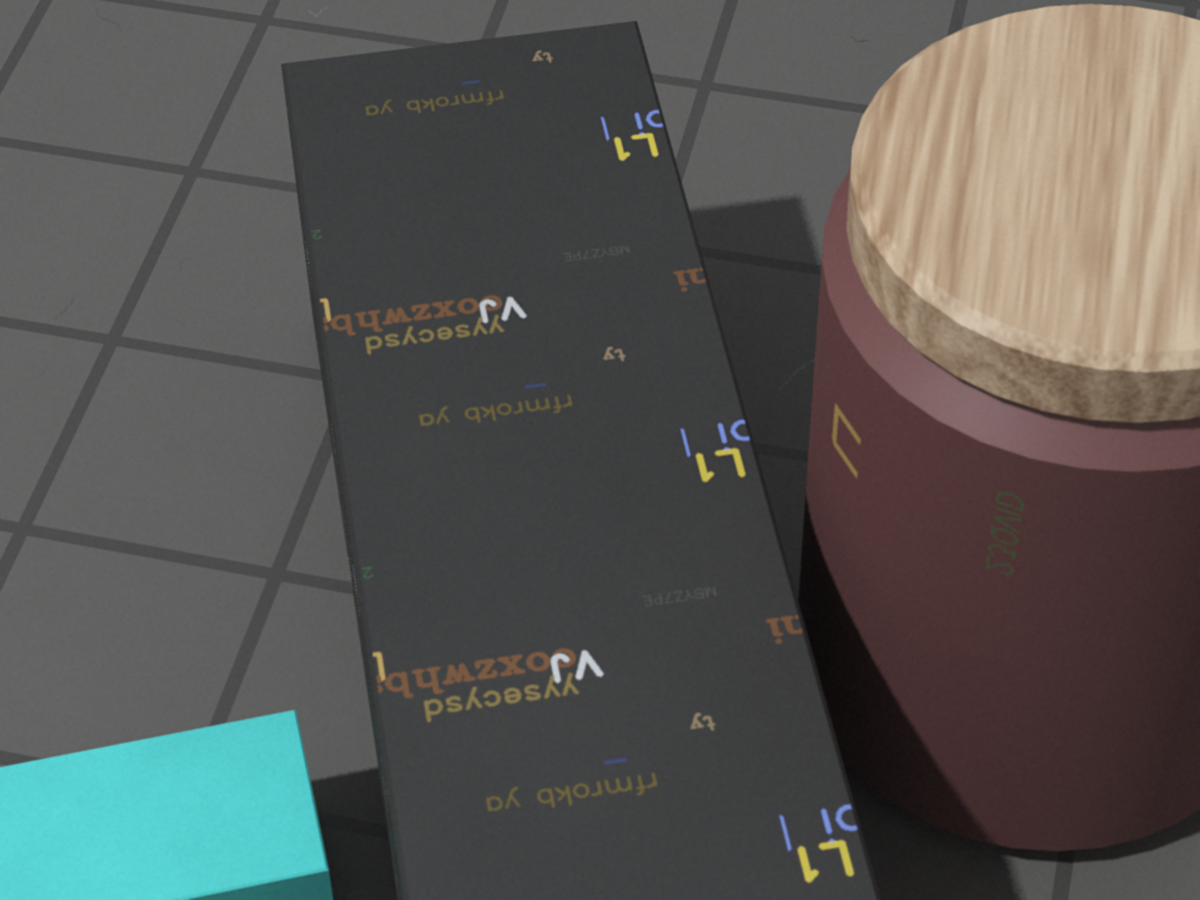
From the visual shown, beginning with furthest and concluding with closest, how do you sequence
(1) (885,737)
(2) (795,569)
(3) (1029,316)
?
(2) (795,569)
(1) (885,737)
(3) (1029,316)

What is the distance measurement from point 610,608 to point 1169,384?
97 mm

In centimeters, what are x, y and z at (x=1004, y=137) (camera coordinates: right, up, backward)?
(6.3, 4.9, -43.7)

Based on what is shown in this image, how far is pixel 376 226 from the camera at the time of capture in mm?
508

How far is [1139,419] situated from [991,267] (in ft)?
0.103

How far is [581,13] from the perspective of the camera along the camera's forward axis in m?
0.655

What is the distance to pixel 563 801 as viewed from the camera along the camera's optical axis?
0.426 metres

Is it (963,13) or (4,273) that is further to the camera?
(963,13)

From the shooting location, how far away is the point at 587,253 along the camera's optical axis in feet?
1.650

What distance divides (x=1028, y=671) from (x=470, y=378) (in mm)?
107

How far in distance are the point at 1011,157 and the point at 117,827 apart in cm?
18.6

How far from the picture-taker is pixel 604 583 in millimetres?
454

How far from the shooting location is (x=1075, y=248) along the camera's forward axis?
16.57 inches

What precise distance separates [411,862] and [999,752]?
4.41 inches

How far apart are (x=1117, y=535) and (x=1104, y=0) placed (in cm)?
25.8

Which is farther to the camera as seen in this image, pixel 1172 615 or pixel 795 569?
pixel 795 569

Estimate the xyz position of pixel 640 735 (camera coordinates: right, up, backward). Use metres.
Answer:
(0.006, -0.044, -0.434)

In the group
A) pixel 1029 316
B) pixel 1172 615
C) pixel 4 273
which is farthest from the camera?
pixel 4 273

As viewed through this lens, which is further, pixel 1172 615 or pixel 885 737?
pixel 885 737

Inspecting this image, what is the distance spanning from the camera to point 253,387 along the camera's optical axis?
0.578 metres

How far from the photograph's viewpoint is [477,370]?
48.5 centimetres

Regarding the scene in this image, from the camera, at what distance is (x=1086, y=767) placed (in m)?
0.476

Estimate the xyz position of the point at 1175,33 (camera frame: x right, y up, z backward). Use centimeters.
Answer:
(9.3, 6.7, -45.3)
